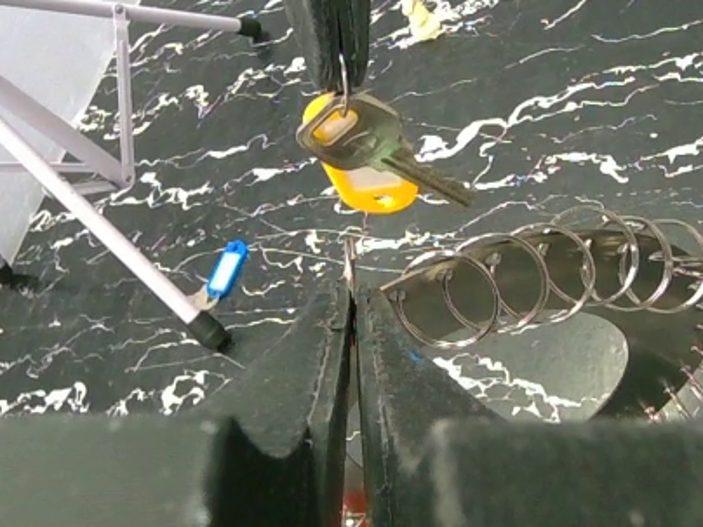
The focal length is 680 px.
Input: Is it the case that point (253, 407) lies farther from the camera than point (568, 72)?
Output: no
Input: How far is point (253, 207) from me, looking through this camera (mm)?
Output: 551 millimetres
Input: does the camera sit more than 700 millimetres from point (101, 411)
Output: no
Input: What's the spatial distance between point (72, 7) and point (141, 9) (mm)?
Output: 63 millimetres
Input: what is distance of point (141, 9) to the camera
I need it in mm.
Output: 586 millimetres
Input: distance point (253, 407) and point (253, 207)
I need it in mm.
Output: 479 millimetres
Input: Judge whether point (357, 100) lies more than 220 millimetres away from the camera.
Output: no
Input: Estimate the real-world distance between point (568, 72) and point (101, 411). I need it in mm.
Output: 420 millimetres
